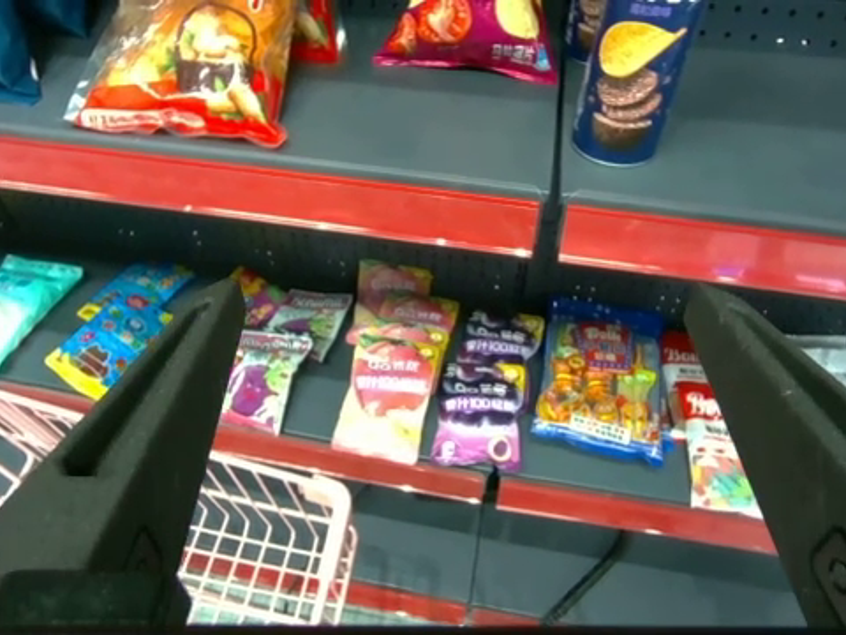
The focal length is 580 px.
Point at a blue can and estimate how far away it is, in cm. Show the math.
Pixel: (647, 27)
Endpoints: (589, 62), (673, 88)
Size in pixels = √((673 − 589)² + (88 − 62)²) = 88 px
Real size ≈ 6.0 cm
Distance from the camera = focal length × real size / size in pixels = 580 × 6.0 / 88 = 39.5 cm
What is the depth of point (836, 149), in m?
0.46
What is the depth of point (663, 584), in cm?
103.5
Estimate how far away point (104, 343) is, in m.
0.80
